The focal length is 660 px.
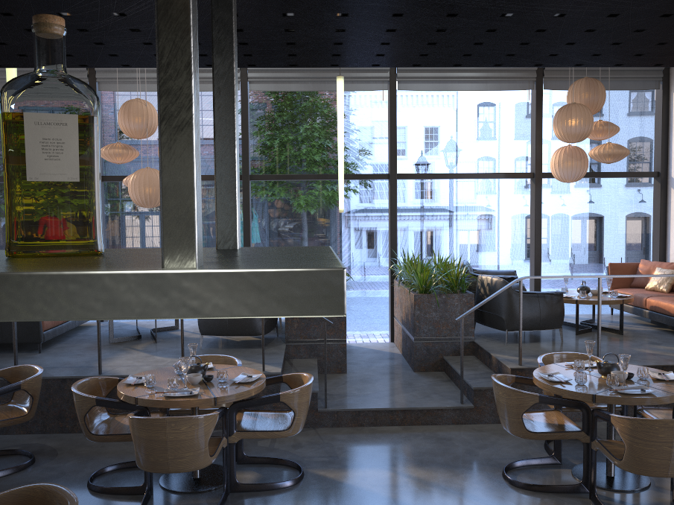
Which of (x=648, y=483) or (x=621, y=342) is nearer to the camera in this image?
(x=648, y=483)

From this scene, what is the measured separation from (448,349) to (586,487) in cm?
301

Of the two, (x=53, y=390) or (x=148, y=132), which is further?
(x=148, y=132)

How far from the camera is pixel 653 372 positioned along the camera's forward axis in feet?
16.6

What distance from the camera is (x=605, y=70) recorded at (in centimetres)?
934

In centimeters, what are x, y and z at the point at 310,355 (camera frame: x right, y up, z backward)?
(-31, -118, -754)

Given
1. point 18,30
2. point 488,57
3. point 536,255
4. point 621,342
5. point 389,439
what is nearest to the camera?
point 18,30

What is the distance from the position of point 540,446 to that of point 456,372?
1449mm

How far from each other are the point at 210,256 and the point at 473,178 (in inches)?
353

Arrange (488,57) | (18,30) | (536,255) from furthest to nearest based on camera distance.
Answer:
1. (536,255)
2. (488,57)
3. (18,30)

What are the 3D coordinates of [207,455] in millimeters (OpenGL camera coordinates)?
(-827, -1296, -4205)

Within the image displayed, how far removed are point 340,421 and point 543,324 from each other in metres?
2.64

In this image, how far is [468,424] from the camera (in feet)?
20.5

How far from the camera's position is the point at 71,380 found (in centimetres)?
607

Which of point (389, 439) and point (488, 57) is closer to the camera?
point (488, 57)

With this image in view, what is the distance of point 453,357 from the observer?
751cm

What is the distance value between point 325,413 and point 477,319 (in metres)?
2.56

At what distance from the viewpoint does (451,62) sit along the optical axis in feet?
4.59

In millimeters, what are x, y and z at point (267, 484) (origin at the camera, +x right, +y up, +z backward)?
(-503, -1684, -4781)

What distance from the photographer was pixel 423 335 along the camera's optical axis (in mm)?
7579

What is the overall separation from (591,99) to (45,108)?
837 cm

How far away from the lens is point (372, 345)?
922cm

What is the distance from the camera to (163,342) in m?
7.62
